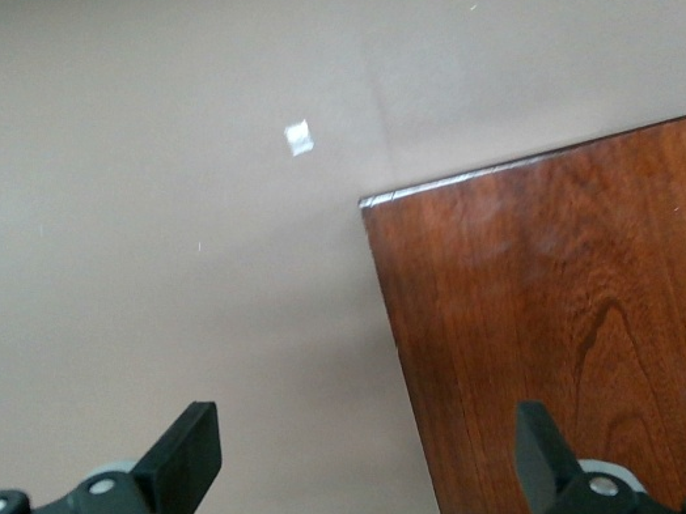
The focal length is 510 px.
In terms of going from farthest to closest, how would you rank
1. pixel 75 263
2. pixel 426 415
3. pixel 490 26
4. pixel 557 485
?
pixel 75 263 > pixel 490 26 > pixel 426 415 > pixel 557 485

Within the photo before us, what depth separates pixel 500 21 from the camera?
52.1 cm

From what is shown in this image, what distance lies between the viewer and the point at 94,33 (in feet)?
1.83

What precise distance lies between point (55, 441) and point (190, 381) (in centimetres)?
19.2

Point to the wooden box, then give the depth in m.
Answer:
[588,344], 0.356 m

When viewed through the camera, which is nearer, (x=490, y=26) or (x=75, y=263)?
(x=490, y=26)

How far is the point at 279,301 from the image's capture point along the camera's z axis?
1.926 ft

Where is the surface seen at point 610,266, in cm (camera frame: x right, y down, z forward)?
(18.9, 0.6, 34.7)

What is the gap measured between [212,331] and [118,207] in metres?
0.18

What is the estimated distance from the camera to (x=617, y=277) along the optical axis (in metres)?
0.35

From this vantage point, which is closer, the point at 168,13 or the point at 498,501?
the point at 498,501

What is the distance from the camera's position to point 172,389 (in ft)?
2.02

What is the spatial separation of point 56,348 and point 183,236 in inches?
8.32

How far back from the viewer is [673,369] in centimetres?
35.5

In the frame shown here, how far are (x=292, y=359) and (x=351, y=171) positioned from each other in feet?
0.74

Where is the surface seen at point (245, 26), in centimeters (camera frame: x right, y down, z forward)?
(-10.3, -24.5, 54.3)

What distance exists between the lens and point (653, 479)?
36.9 cm

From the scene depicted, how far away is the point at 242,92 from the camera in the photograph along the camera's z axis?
55.3 centimetres
